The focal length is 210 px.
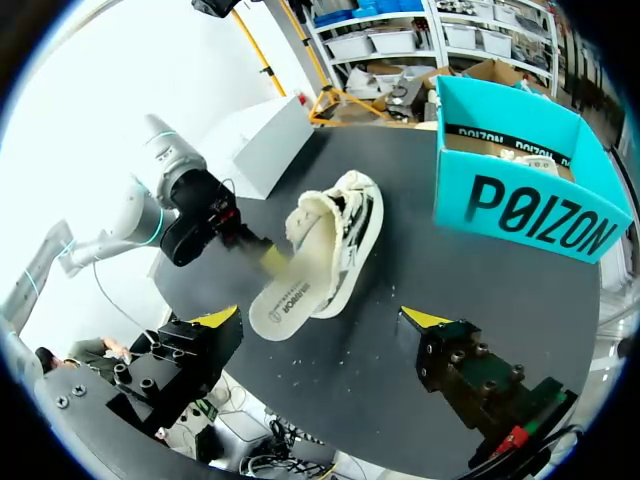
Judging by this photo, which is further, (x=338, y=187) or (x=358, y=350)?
(x=338, y=187)

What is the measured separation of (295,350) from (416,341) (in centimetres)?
26.8

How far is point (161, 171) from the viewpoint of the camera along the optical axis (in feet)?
0.68

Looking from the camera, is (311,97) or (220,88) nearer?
(220,88)

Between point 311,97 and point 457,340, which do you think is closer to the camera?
point 457,340

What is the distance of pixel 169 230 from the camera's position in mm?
199

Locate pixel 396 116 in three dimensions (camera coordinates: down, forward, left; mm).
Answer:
(-1028, 1497, -634)

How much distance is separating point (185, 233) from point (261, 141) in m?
0.34

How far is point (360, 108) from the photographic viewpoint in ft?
6.38

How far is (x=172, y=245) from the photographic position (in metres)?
0.20

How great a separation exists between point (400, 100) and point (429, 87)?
13.71 inches

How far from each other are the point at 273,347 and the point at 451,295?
0.953 feet

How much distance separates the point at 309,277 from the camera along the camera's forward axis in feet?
0.87

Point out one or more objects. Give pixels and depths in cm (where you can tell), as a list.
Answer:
- shoe (345, 225): 26.5 cm
- teal shoebox (521, 206)

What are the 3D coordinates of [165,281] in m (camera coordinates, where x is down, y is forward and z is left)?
(0.139, 0.533, 0.500)

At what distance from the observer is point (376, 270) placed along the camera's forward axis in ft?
1.05

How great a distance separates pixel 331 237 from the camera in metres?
0.29

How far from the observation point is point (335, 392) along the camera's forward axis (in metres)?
0.24
